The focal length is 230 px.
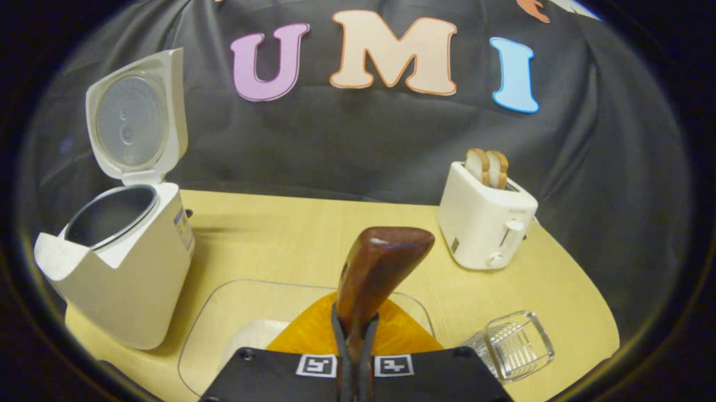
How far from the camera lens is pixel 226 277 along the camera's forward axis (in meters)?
0.30

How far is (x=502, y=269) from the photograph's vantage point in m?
0.36

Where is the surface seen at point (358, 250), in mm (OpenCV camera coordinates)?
(0, 21, 81)

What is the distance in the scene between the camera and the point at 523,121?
518mm

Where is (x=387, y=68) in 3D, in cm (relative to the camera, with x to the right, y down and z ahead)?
(8.4, -41.4, 51.1)

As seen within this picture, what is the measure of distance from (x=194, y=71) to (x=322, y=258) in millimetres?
824

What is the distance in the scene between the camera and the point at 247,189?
69.8cm

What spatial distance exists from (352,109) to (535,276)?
65.6 centimetres

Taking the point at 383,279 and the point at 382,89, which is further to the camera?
the point at 382,89

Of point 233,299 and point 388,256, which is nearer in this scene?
point 388,256

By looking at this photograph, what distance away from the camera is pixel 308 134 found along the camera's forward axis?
616 mm

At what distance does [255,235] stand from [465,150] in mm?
615

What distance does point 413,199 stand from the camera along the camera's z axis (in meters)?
0.69

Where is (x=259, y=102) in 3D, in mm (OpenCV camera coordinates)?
(-297, -341, 567)

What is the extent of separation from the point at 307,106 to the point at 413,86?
12.08 inches

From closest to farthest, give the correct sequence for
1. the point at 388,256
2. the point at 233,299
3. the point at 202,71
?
1. the point at 388,256
2. the point at 233,299
3. the point at 202,71

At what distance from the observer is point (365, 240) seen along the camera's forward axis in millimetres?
79

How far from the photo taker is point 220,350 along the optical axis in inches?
6.94

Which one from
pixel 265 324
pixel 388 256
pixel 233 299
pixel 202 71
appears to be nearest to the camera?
pixel 388 256

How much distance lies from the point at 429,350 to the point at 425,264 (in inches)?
13.01

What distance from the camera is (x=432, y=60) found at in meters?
0.49

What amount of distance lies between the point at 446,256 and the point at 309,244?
270 mm

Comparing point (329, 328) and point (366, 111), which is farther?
point (366, 111)
